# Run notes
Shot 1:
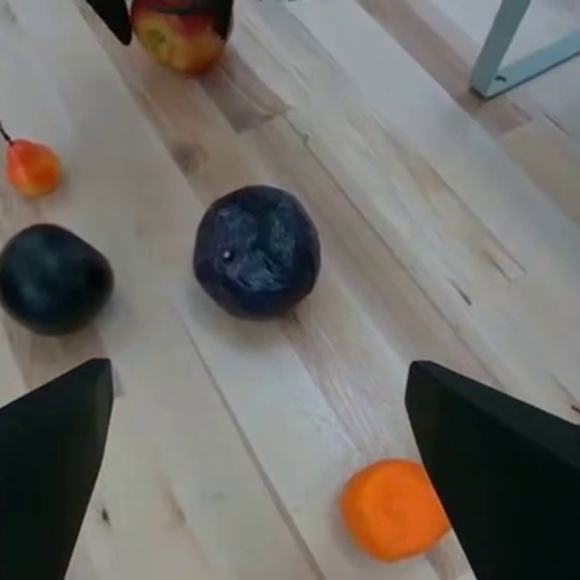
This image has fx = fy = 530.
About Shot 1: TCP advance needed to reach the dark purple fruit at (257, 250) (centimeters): 13.4
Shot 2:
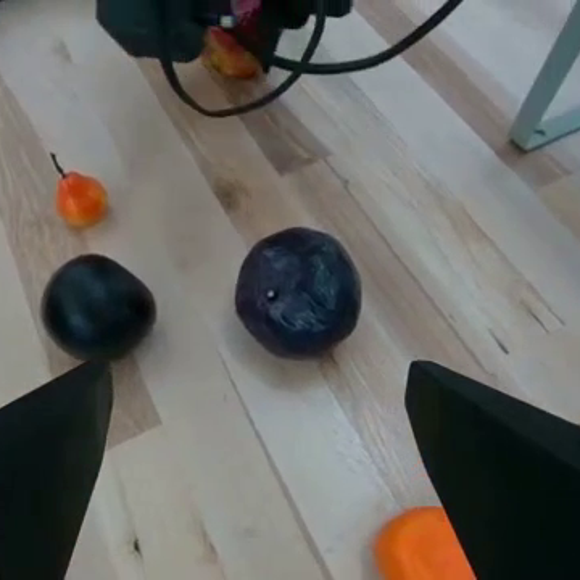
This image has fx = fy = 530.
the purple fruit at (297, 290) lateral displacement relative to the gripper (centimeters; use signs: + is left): -2.8
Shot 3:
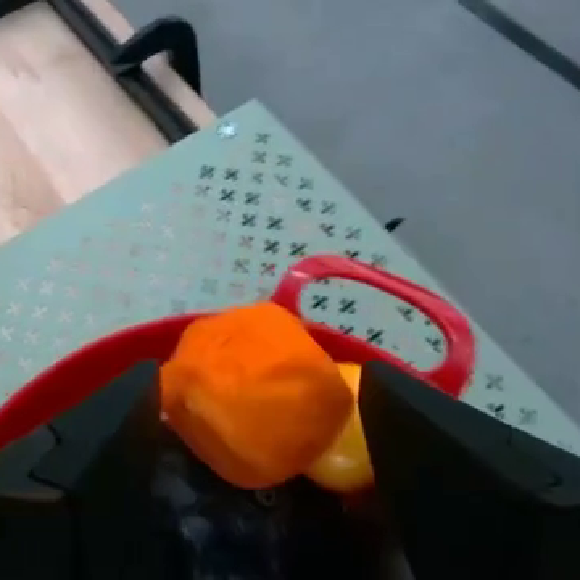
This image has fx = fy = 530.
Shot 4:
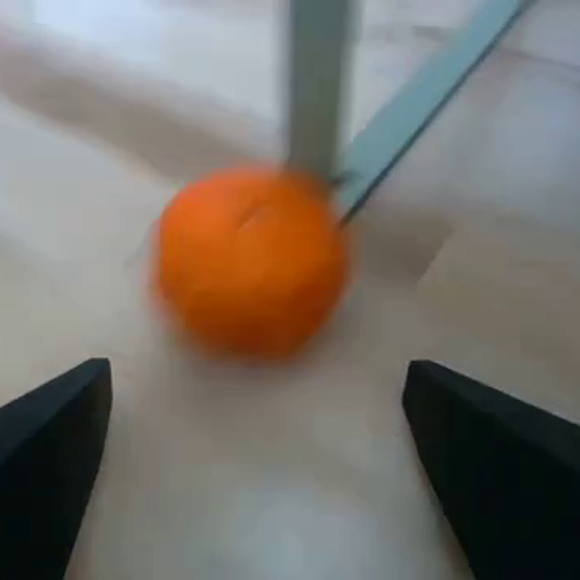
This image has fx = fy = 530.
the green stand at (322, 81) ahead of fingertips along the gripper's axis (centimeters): 2.2
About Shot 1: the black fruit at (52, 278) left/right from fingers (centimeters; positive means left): 8.7
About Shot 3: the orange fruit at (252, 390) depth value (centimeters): 10.2
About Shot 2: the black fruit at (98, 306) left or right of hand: left
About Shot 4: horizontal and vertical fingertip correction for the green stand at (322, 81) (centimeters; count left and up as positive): (-1.2, 5.9)
